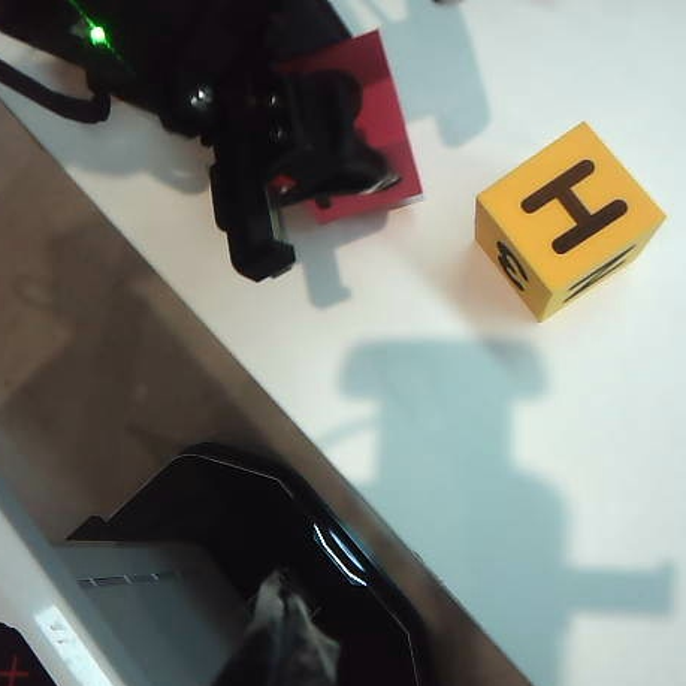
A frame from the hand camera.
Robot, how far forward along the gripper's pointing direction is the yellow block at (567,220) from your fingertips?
around 0.187 meters
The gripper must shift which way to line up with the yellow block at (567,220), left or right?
right
